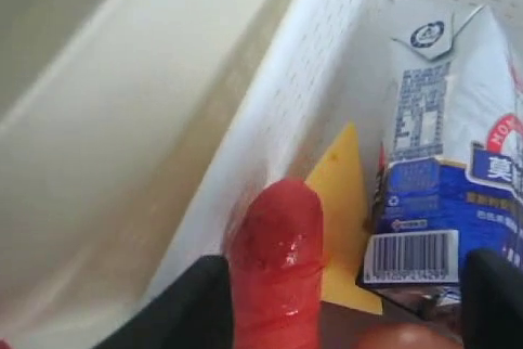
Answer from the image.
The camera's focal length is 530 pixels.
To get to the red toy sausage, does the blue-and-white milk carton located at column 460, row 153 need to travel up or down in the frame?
down

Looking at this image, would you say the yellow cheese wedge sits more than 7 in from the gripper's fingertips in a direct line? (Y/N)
N

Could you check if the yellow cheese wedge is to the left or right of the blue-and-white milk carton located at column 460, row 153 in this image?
left

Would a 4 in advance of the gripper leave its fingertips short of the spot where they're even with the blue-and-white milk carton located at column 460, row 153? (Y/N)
N

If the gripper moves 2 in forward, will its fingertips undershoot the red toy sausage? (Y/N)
N

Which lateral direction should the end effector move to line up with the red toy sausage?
left

